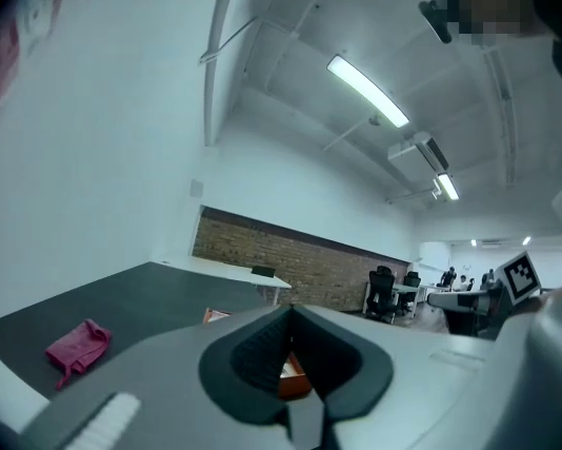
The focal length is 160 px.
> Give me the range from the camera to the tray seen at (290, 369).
Approximately 29.6 centimeters.
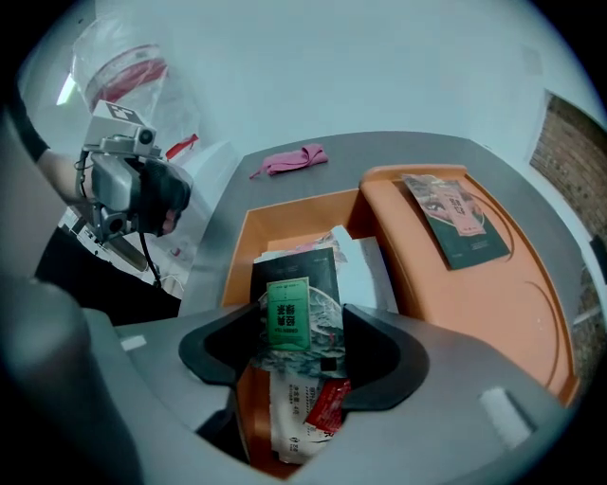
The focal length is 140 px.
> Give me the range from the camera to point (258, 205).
Approximately 25.5 centimeters.
